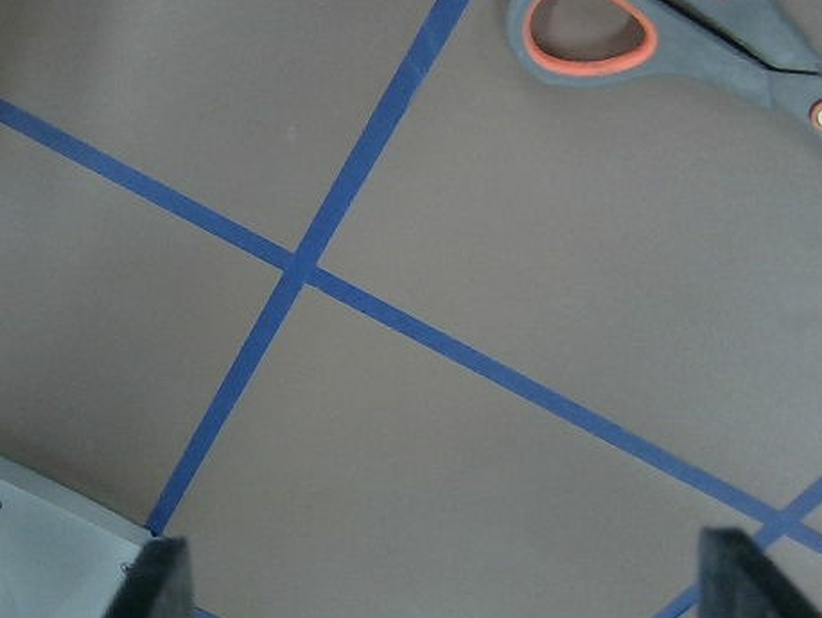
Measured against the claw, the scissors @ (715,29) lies right.
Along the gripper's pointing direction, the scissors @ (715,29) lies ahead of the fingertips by 123 millimeters.
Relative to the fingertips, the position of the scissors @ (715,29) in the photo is higher.
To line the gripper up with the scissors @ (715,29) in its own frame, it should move 96 millimeters to the right and 118 millimeters up.
